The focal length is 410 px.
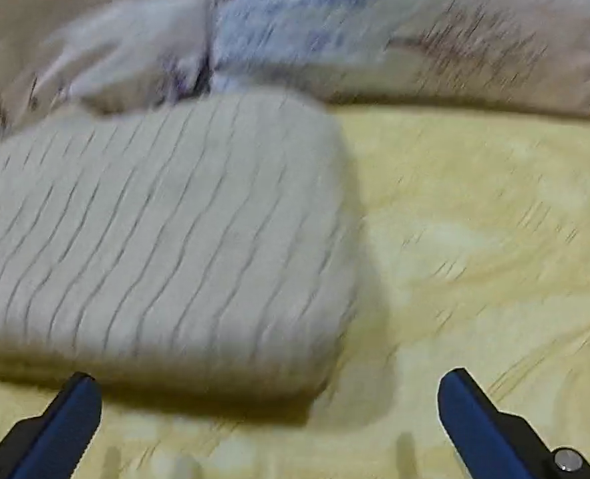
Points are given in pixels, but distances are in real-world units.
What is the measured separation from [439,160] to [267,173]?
0.14 m

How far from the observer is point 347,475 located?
12.6cm

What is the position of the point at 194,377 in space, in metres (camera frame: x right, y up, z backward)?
(-0.035, -0.049, -0.135)

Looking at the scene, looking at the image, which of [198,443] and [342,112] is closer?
[198,443]

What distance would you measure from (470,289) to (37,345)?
19.4cm

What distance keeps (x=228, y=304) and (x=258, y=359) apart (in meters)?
0.02

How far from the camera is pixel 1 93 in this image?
323 mm

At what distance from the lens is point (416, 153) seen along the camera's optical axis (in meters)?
0.28

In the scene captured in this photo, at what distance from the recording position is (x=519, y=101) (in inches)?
12.46

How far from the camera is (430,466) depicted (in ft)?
0.41

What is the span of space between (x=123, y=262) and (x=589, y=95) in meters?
0.42

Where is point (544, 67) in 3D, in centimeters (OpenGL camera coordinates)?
(22.3, 15.5, -29.0)

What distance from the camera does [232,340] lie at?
13.0 centimetres

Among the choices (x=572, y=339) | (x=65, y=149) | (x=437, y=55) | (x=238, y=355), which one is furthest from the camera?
(x=437, y=55)

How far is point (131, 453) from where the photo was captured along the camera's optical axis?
0.430 ft

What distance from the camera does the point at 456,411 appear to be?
10.0cm

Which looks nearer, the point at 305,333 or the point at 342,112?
the point at 305,333

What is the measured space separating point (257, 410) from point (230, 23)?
0.30 meters

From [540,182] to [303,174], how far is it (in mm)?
177

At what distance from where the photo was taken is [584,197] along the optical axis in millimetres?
232

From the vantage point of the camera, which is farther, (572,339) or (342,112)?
(342,112)

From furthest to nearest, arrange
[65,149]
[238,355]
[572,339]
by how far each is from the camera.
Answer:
[65,149] > [572,339] > [238,355]

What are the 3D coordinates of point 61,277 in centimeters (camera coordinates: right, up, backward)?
(-9.6, -1.5, -14.8)
